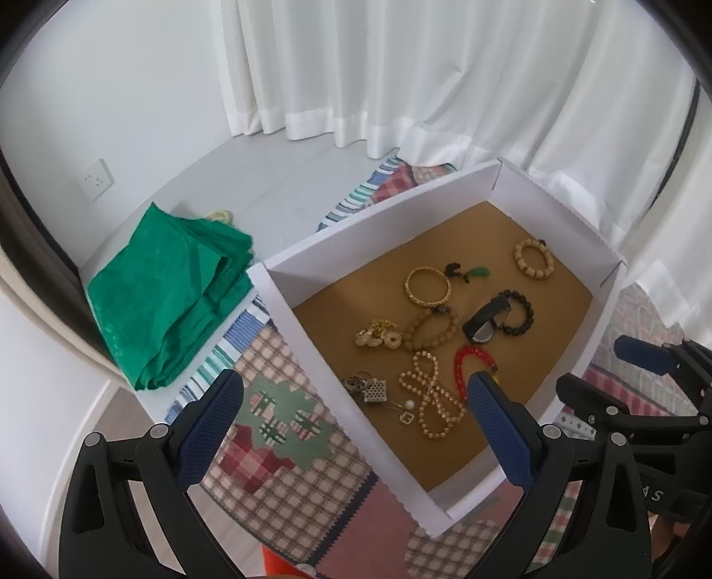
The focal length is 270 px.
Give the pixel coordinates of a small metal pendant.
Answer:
[371, 390]

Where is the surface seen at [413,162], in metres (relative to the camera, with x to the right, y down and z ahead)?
(0.126, -0.277, 0.521)

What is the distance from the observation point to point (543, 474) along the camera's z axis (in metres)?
0.05

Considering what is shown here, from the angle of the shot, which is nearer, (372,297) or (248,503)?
(248,503)

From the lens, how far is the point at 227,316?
1.190 feet

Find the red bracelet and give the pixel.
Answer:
(465, 363)

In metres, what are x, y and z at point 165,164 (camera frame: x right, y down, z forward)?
(-0.538, -0.374, 0.585)

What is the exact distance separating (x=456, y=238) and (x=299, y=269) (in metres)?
0.26

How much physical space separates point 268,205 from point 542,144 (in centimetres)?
54.8

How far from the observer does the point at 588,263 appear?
0.34 metres

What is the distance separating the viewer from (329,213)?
0.48 metres

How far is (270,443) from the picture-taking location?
26.7cm

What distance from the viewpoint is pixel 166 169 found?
598mm

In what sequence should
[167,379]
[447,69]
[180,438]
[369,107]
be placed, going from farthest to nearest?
[369,107] → [447,69] → [167,379] → [180,438]

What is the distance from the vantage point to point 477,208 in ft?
1.53

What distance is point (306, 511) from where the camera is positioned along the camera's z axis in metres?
0.22

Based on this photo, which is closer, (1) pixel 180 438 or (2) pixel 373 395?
(1) pixel 180 438

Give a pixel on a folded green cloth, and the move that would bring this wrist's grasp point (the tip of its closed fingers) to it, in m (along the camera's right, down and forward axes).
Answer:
(169,293), offset (-0.278, -0.037, 0.218)

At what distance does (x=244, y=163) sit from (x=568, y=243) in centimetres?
74.5

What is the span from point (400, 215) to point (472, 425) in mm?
278
